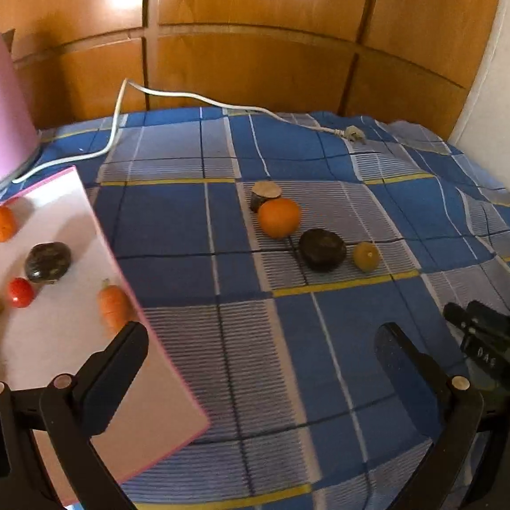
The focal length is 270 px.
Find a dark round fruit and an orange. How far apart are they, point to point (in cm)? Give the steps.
Dark round fruit: at (323, 251), depth ≈ 23.7 cm
Orange: at (279, 215), depth ≈ 24.6 cm
Difference in the image plane ≈ 5.1 cm
Depth difference = 24.6 − 23.7 = 0.9 cm
Distance = √(difference in the image plane² + depth difference²) = √(5.1² + 0.9²) = 5.2 cm
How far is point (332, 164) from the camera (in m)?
0.369
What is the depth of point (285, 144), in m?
0.377
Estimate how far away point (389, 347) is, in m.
0.089
